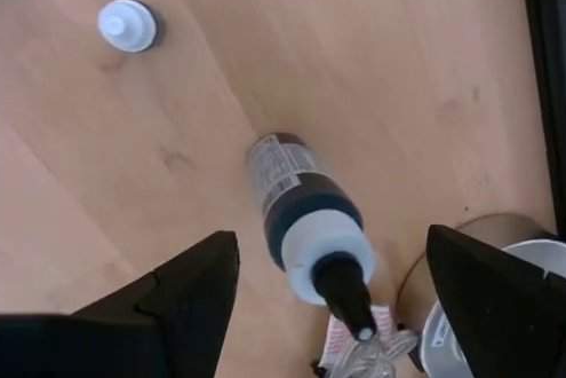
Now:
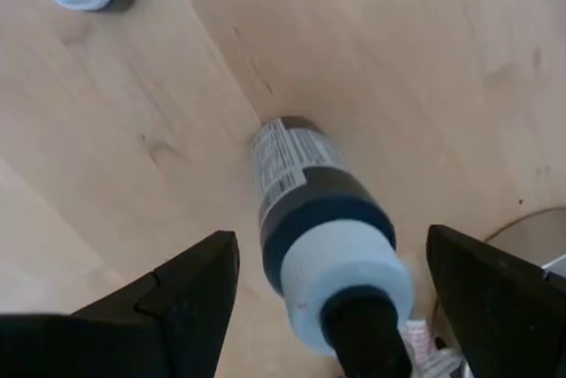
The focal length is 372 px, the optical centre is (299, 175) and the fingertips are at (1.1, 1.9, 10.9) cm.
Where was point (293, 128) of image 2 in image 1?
[285, 143]
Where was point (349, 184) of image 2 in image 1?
[331, 186]
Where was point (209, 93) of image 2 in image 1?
[217, 113]
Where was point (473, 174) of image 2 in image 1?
[428, 184]
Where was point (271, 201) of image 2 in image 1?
[273, 197]
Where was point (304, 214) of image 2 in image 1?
[298, 206]
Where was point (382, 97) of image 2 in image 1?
[355, 120]
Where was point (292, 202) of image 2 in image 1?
[289, 197]
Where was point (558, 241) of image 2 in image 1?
[496, 240]
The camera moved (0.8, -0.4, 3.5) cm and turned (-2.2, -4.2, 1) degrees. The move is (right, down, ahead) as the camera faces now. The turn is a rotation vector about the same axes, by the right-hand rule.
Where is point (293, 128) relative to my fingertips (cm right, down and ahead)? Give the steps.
In image 1: (285, 143)
Lens distortion: small
Without the rotation = (285, 143) rotated by (2.2, 4.2, -1) degrees = (312, 129)
Parallax in x = 312 - 293 = 19 px
Pixels from centre = 312 - 299 = 13 px
Depth = (focal length * move right - pixels from centre * move ahead) / parallax = (372 * 0.8 - 13 * 3.5) / 19 = (297.6 - 45.5) / 19 = 252.1 / 19 = 13.3 cm
Right of the camera = (x - centre x) * depth / focal length = (293 - 299) * 13.3 / 372 = -0.2 cm
Down from the camera = (y - centre y) * depth / focal length = (128 - 175) * 13.3 / 372 = -1.7 cm
Offset = (right, down, depth) - fingertips = (-0.2, -1.7, 13.3) - (1.1, 1.9, 10.9) = (-1.3, -3.6, 2.4) cm
Between the fingers? no
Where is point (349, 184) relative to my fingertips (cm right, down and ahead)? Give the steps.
In image 1: (331, 186)
Lens distortion: small
Without the rotation = (331, 186) rotated by (2.2, 4.2, -1) degrees = (359, 171)
Parallax in y = 171 - 184 = -13 px
Pixels from centre = 171 - 175 = -4 px
Depth = (focal length * move down - pixels from centre * move ahead) / parallax = (372 * (-0.4) - (-4) * 3.5) / (-13) = (-148.8 - (-14)) / (-13) = -134.8 / (-13) = 10.4 cm
Right of the camera = (x - centre x) * depth / focal length = (349 - 299) * 10.4 / 372 = 1.4 cm
Down from the camera = (y - centre y) * depth / focal length = (184 - 175) * 10.4 / 372 = 0.3 cm
Offset = (right, down, depth) - fingertips = (1.4, 0.3, 10.4) - (1.1, 1.9, 10.9) = (0.3, -1.6, -0.5) cm
Between the fingers? maybe
